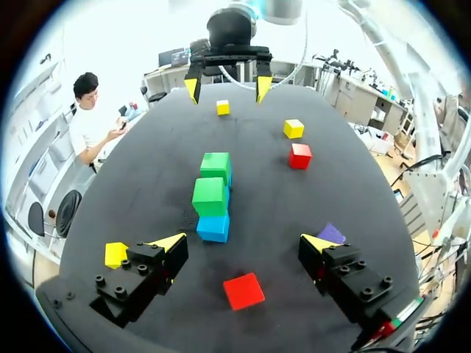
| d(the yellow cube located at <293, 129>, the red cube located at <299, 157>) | 0.087 m. |
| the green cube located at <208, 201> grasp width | 0.032 m. |
